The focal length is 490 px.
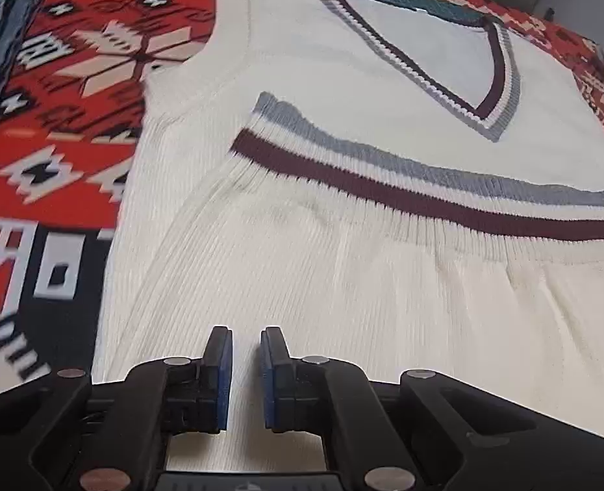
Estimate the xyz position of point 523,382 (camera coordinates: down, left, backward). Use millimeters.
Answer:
(62, -101, -197)

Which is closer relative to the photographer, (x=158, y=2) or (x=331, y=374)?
(x=331, y=374)

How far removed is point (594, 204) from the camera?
28.8cm

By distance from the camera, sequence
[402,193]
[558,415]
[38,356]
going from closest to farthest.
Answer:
[38,356]
[558,415]
[402,193]

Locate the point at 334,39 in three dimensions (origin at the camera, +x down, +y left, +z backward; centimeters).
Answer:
(-14.3, -2.5, -31.6)

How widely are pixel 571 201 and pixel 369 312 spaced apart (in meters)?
0.183

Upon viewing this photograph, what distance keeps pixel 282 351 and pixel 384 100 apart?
20.6 cm

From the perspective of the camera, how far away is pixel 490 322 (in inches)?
8.29

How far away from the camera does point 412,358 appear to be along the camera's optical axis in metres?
0.189

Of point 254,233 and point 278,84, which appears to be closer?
point 254,233

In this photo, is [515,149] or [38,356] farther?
[515,149]

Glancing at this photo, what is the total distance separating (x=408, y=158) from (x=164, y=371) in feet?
0.650

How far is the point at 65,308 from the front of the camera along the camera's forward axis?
0.551 ft

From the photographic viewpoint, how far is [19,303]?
0.162 m

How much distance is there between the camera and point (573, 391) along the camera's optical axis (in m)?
0.202

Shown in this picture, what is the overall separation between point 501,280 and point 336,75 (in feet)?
0.515

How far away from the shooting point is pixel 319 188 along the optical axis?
8.62 inches

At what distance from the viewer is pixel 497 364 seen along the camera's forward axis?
0.653ft

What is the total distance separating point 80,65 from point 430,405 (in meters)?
0.260

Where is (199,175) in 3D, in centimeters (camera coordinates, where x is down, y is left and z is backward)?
(-3.0, 4.5, -20.5)

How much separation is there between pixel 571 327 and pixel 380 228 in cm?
11.8

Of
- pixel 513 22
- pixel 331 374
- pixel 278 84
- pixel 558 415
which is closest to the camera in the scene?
pixel 331 374

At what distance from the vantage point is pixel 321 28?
0.320 metres
